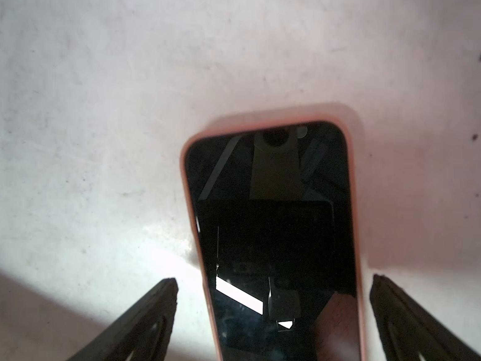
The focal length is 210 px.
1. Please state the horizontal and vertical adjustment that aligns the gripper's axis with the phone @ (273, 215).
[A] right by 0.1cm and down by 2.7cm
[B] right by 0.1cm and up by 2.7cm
[B] right by 0.1cm and up by 2.7cm
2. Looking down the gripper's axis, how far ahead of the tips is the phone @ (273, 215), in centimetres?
1.9cm
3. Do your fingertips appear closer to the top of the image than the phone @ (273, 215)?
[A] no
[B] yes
[A] no
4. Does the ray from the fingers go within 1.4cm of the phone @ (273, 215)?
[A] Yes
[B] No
[B] No
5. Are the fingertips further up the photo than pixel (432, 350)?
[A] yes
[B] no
[A] yes
